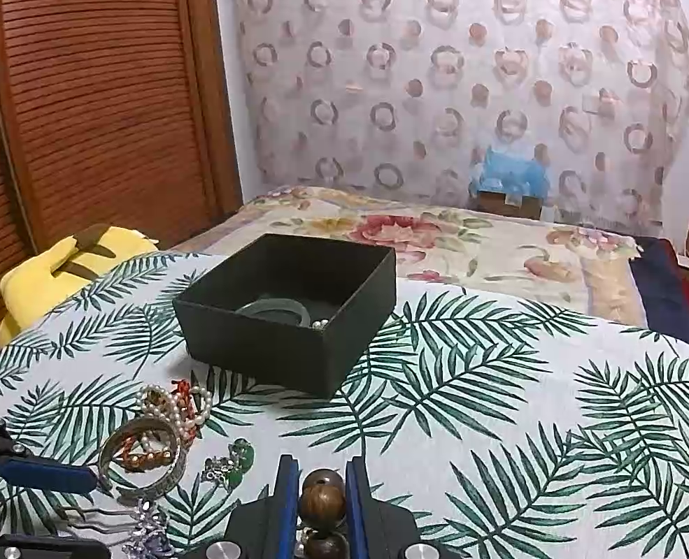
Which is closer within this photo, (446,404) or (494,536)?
(494,536)

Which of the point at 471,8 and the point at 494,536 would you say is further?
the point at 471,8

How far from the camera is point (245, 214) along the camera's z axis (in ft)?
4.64

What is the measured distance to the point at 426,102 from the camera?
1975 mm

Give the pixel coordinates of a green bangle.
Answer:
(273, 306)

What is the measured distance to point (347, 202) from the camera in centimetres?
152.5

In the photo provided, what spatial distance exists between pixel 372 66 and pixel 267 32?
1.984 feet

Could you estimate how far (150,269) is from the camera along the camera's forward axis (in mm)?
498

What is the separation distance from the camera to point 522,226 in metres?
1.30

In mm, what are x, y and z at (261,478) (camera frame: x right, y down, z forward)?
(-47, 111, 221)

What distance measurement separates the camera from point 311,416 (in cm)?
26.3

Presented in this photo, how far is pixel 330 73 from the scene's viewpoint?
2052 millimetres

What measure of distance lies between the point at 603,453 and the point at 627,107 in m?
2.02

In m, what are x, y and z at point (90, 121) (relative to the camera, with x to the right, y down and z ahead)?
(-0.649, -0.454, 0.947)

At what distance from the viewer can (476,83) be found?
1855 millimetres

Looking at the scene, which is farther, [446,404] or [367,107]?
[367,107]

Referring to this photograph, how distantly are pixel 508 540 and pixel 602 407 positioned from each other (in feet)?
0.42

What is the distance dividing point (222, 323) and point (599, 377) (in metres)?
0.27

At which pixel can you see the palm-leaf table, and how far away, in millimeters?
(534,453), 221 millimeters
